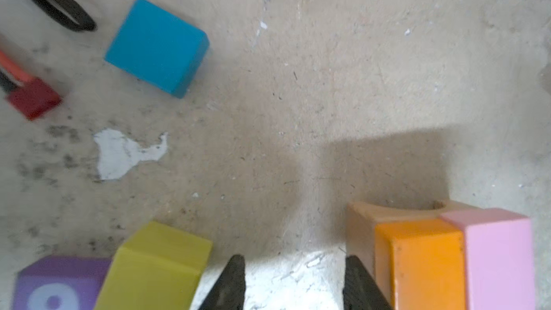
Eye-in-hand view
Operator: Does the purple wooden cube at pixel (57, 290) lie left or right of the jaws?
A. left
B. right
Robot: A.
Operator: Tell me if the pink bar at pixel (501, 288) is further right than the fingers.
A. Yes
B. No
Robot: A.
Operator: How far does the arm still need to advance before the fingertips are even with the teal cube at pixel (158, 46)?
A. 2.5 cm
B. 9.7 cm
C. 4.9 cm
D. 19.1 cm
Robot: C.
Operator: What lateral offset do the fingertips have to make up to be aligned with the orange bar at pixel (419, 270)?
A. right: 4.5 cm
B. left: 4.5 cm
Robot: A.
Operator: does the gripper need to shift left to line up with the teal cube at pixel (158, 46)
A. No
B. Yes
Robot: B.
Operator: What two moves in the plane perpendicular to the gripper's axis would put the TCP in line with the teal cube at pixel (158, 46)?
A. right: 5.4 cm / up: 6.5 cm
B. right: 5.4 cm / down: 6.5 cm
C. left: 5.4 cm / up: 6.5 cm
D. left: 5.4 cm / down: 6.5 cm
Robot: C.
